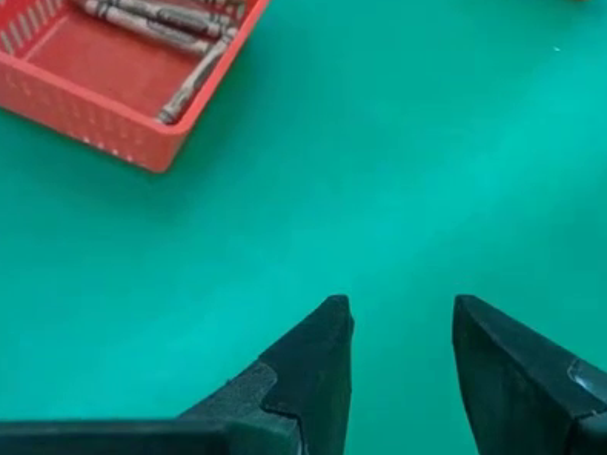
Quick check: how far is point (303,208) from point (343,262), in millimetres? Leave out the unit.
36
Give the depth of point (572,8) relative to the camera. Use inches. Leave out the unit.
18.2
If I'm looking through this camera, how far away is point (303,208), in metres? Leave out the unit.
0.271
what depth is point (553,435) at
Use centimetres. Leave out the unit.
5.9
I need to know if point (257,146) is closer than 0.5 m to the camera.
yes
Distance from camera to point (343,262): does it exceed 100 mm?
yes
